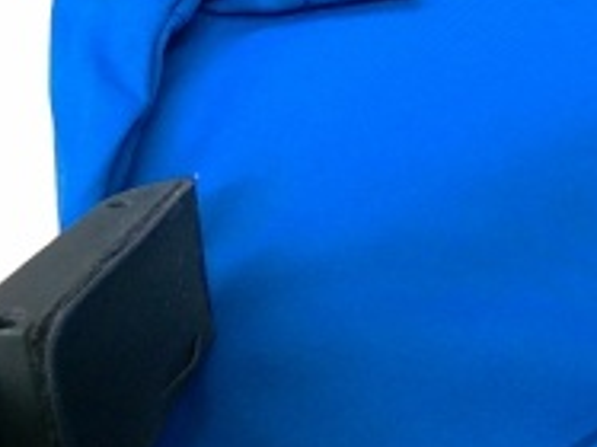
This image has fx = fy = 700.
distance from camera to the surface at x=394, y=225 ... 124 mm.
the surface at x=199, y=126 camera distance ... 137 mm.
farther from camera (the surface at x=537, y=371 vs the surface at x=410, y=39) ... The surface at x=410, y=39.
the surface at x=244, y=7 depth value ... 140 mm.
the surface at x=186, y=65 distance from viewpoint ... 143 mm.
